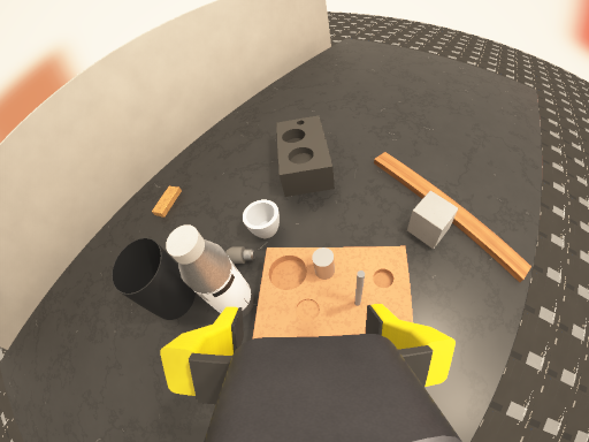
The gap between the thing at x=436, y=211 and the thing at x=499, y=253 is 10 millimetres.
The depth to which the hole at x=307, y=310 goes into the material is 3 millimetres.
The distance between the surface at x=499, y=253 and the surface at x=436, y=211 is 104 millimetres.
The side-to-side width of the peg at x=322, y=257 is 21 millimetres.
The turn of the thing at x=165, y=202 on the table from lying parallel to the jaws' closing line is 71°.
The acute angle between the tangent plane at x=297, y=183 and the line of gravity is 0°.
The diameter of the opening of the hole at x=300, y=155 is 36 millimetres.
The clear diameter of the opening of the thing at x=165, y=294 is 68 millimetres.
